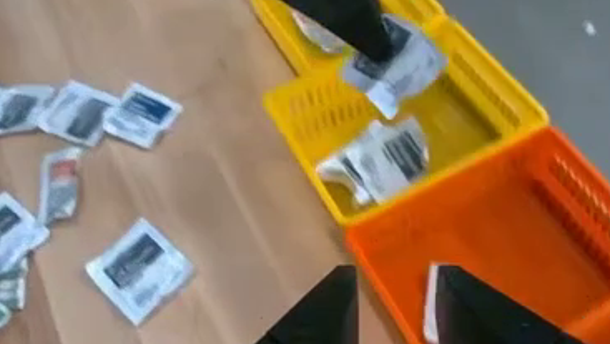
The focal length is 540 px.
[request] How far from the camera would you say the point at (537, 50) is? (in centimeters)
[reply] 162.6 centimeters
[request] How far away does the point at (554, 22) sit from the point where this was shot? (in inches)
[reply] 66.4 inches
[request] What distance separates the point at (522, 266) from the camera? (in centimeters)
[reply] 33.6 centimeters
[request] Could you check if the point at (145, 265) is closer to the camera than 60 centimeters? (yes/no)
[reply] Yes
